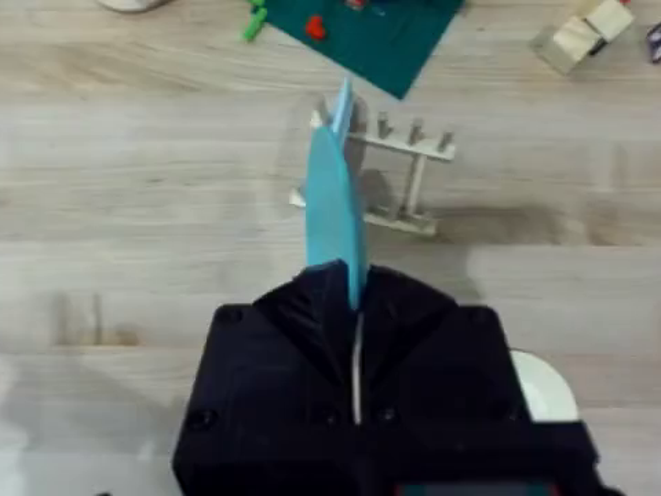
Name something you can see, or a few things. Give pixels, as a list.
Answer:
- blue plate (332, 194)

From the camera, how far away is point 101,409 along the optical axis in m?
0.448

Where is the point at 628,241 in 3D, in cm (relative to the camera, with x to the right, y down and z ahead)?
(25.7, -0.5, 42.4)

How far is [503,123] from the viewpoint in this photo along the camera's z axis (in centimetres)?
43.7

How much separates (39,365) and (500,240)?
16.49 inches

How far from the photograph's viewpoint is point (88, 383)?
1.477 feet

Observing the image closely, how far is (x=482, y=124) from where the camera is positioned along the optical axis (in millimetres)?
438

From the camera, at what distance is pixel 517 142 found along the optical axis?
43.5cm

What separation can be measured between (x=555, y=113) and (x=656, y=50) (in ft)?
0.323

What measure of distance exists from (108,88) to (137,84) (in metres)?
0.027

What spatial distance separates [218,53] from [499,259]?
313 millimetres

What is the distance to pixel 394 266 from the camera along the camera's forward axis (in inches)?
17.22

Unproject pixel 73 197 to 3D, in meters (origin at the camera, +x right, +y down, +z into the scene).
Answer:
(-0.231, -0.045, 0.462)

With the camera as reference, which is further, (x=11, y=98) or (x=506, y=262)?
(x=11, y=98)

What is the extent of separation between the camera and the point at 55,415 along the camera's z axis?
1.479 ft

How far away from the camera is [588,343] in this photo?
1.384 ft

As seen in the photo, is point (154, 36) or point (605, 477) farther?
point (154, 36)
